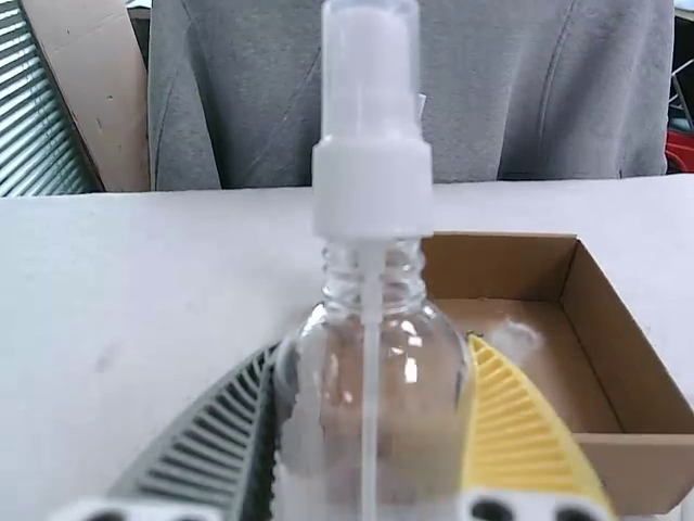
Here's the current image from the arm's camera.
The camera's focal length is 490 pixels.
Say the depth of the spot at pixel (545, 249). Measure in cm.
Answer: 30.9 cm
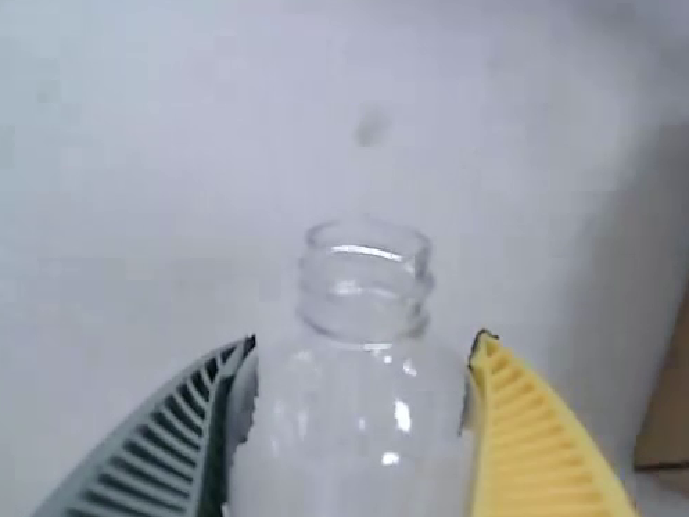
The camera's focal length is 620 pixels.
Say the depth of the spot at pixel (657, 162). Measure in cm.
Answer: 26.5 cm
